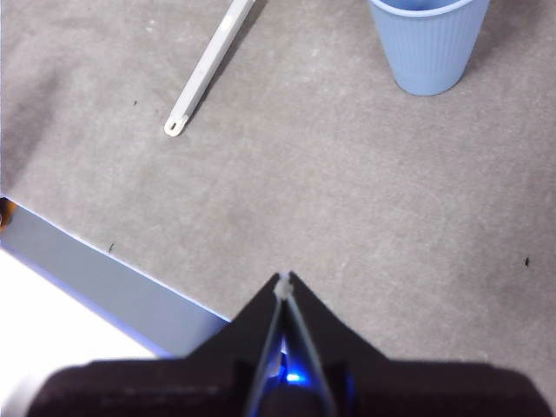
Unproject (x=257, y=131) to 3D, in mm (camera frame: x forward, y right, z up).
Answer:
(365, -25, 71)

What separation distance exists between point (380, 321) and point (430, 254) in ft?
0.200

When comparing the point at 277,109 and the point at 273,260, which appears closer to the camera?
the point at 273,260

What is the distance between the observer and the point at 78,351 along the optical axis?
1.201ft

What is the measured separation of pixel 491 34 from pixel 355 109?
0.399 feet

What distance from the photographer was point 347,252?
0.306 metres

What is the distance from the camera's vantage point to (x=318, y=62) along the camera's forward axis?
364 millimetres

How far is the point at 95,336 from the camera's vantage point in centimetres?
36.5

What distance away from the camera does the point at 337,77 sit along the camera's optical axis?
35.3cm

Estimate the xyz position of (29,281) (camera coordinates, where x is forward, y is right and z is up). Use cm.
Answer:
(40.9, -26.5, -7.7)

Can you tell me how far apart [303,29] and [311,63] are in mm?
42

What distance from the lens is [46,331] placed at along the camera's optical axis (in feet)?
1.257

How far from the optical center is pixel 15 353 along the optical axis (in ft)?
1.270

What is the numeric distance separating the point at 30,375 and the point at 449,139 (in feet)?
1.421

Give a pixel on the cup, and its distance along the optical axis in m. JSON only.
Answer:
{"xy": [427, 44], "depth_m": 0.248}

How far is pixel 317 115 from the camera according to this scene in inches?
13.74

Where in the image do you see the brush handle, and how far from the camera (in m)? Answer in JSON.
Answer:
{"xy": [209, 69], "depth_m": 0.389}

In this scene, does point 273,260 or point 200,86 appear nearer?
point 273,260

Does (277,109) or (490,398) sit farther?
(277,109)
